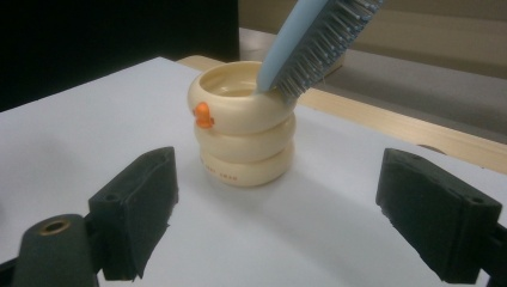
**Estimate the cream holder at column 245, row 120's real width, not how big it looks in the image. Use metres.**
For the cream holder at column 245, row 120, the width is 0.095 m.

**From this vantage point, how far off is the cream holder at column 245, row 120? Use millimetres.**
In camera coordinates, the cream holder at column 245, row 120 has a depth of 217 mm.

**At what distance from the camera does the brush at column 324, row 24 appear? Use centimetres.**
The z-distance from the camera to the brush at column 324, row 24 is 15.9 cm.

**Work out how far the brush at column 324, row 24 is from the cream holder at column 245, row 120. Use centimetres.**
The real-world distance between the brush at column 324, row 24 and the cream holder at column 245, row 120 is approximately 9.4 cm.

